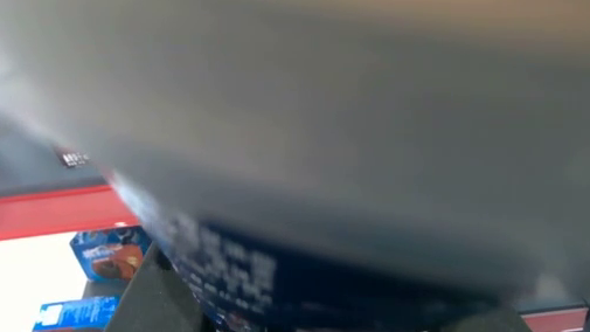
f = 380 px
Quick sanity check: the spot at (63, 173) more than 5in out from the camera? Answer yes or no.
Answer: Yes.
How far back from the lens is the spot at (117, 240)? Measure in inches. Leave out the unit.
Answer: 22.8
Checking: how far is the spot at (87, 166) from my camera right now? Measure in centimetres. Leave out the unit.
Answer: 32.5
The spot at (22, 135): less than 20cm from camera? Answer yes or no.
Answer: No.
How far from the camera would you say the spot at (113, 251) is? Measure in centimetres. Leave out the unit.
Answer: 58.0
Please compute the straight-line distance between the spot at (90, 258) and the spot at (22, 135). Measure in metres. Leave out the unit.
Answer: 0.310
